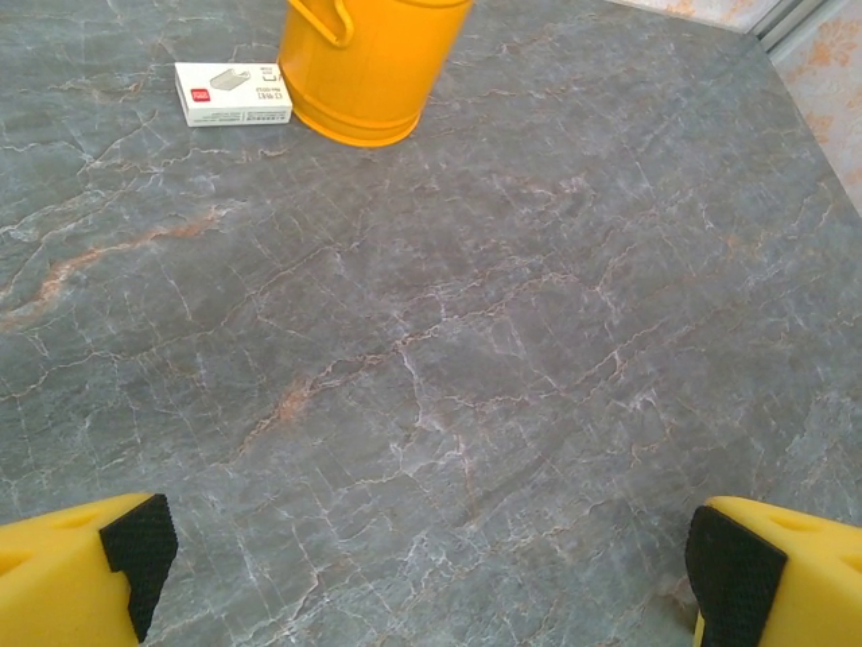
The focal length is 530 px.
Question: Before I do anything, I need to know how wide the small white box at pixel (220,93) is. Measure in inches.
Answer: 1.3 inches wide.

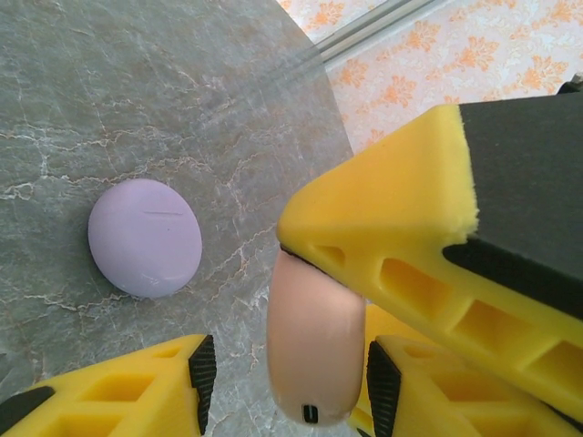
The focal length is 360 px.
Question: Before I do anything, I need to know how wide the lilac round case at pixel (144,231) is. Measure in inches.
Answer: 1.8 inches wide.

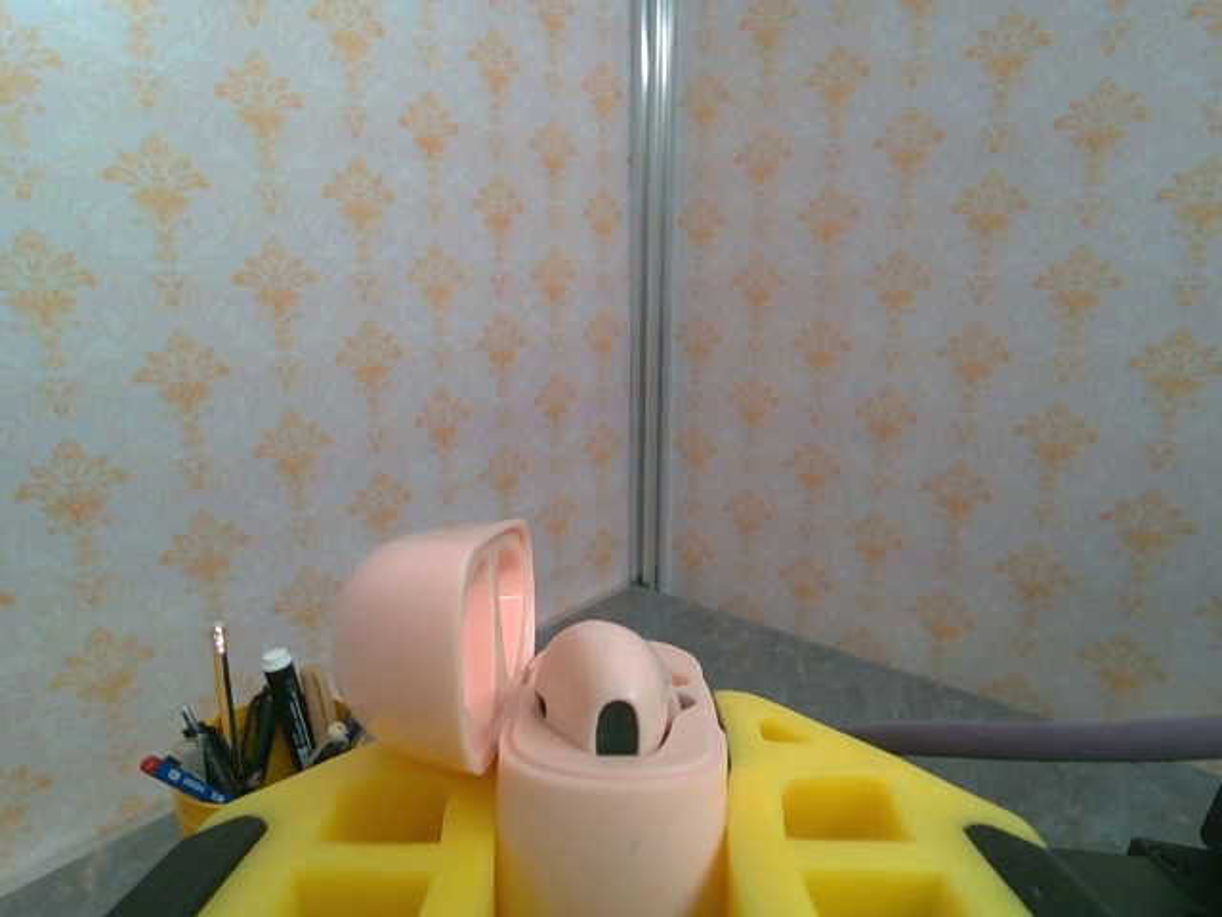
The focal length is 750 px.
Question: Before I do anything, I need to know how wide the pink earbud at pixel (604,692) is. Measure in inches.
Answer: 0.5 inches wide.

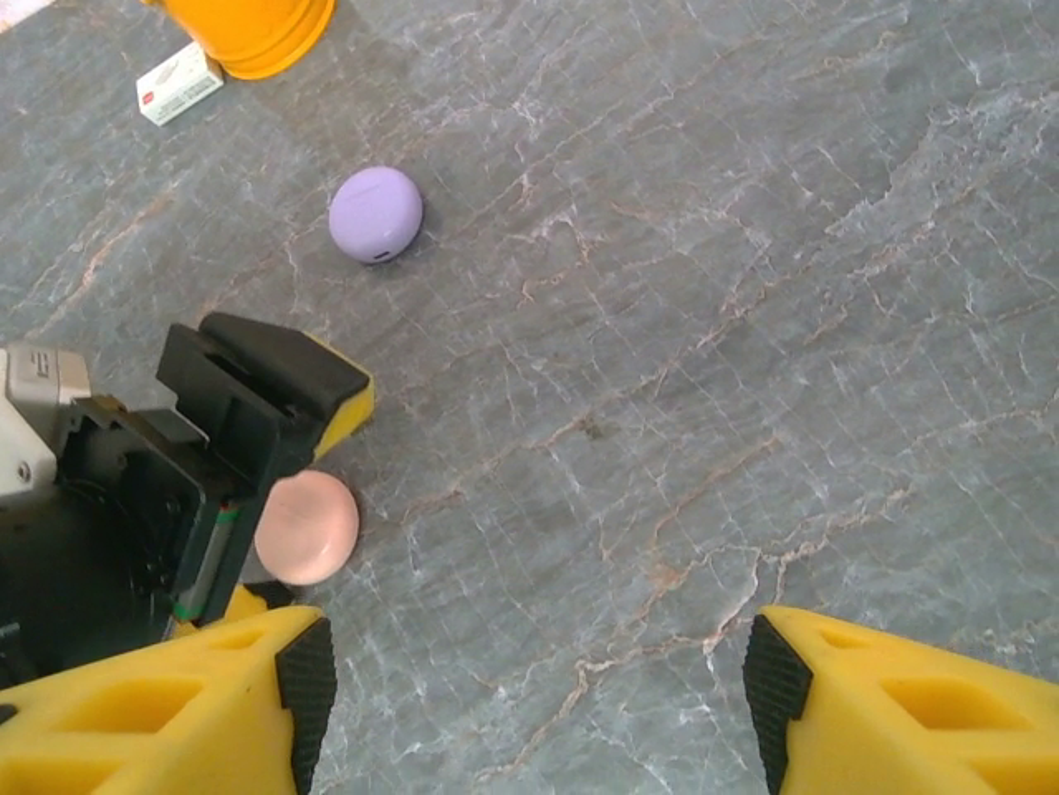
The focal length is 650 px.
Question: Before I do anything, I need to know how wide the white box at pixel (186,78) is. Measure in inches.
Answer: 1.3 inches wide.

